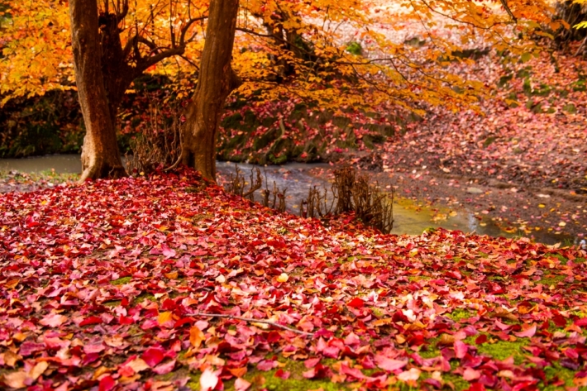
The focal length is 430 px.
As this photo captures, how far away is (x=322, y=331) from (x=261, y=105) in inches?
561

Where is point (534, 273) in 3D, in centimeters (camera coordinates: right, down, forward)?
(232, 75, 412)

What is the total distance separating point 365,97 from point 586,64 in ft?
27.1

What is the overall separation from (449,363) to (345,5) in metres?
7.93

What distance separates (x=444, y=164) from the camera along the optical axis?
41.3 ft

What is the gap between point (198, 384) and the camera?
81.2 inches

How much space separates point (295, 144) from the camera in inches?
582

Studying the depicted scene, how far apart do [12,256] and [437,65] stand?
1512cm

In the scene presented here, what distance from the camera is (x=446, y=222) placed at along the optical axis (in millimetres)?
9431

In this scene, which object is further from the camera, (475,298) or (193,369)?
(475,298)

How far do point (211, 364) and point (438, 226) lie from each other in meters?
7.77

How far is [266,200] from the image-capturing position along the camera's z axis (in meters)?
8.36

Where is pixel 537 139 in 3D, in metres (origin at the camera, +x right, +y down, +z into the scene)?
(6.96, -1.60, 12.18)

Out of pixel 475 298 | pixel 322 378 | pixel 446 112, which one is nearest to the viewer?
pixel 322 378

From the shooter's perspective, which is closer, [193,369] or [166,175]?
[193,369]

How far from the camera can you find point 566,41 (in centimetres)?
1506

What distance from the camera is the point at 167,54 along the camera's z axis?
8.89 m

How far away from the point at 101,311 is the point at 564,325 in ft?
9.79

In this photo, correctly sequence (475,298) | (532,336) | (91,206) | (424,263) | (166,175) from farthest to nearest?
(166,175)
(91,206)
(424,263)
(475,298)
(532,336)

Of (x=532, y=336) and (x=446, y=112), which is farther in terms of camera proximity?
(x=446, y=112)

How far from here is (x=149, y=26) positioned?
9853 mm

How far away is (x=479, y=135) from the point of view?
13262mm

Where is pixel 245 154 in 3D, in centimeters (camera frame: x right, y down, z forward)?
(-166, -144, 1485)
